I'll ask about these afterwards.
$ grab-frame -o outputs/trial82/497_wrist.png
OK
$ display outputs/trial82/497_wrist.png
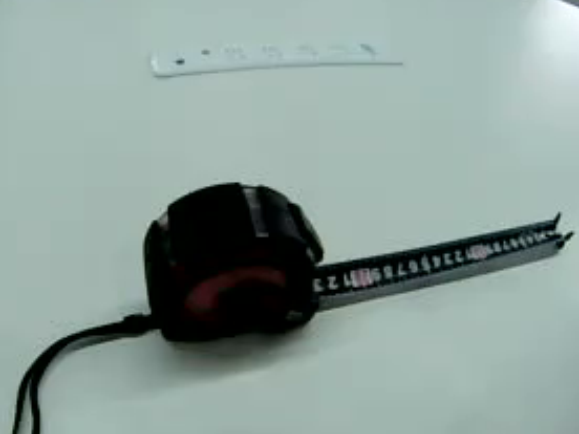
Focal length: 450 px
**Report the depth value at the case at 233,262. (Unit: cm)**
18.8 cm

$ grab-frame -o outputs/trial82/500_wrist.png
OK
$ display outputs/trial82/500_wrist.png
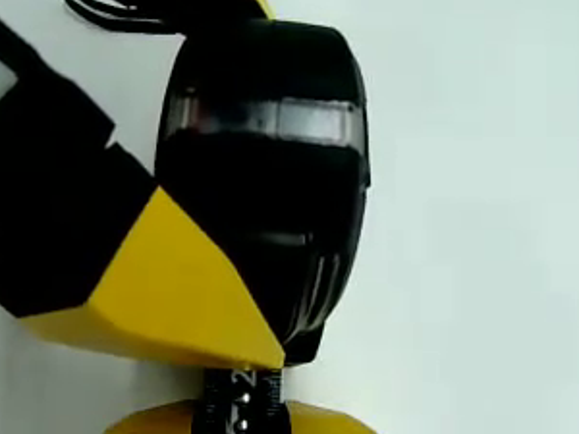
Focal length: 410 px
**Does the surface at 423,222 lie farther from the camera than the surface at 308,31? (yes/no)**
yes

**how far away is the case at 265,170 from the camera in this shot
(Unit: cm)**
7.2 cm

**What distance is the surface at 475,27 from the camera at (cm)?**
22.7 cm

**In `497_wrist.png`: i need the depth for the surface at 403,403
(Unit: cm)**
23.1 cm

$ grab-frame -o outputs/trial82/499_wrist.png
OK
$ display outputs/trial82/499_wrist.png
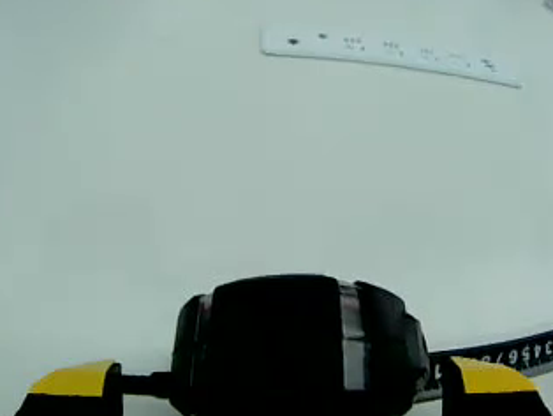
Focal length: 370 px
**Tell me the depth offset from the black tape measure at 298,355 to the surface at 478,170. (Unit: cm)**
16.5 cm

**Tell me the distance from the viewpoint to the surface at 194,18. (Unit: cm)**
34.7 cm

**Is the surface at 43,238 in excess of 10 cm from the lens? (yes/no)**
yes

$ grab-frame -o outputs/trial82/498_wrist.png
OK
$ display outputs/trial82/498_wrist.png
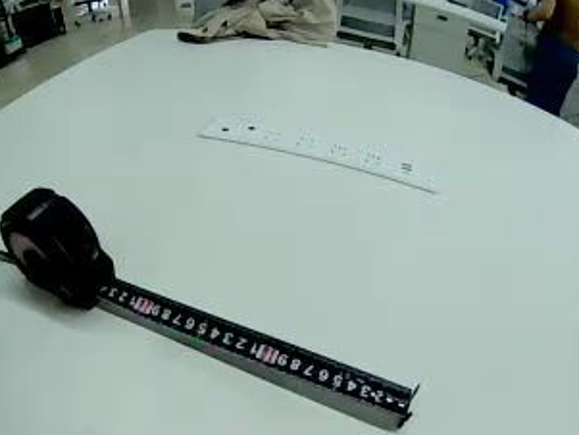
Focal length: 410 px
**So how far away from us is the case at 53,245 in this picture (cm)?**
24.7 cm

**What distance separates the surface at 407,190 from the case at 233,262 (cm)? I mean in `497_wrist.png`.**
20.8 cm

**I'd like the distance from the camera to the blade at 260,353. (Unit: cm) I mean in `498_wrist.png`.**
26.0 cm

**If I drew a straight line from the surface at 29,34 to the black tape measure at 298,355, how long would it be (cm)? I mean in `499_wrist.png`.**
43.0 cm

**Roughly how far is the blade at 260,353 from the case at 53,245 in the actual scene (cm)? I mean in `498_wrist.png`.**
16.3 cm

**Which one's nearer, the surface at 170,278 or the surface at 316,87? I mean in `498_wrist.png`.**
the surface at 170,278

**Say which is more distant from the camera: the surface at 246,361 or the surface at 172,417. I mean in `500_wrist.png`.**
the surface at 172,417

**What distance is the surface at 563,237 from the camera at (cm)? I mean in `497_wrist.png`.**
33.6 cm

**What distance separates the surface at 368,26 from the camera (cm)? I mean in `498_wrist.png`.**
276.4 cm

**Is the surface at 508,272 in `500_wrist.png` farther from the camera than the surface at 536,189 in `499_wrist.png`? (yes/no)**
no

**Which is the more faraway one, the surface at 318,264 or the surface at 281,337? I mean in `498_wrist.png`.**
the surface at 318,264

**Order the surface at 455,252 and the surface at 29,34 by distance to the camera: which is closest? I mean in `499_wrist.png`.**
the surface at 455,252

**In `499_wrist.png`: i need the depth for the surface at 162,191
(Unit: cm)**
21.7 cm

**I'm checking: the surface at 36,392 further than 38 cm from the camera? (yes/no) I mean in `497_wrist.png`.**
no

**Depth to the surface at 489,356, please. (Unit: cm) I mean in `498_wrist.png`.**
29.2 cm

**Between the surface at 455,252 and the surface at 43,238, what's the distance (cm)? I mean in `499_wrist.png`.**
24.7 cm

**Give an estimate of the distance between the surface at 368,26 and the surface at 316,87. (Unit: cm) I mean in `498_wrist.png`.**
247.8 cm

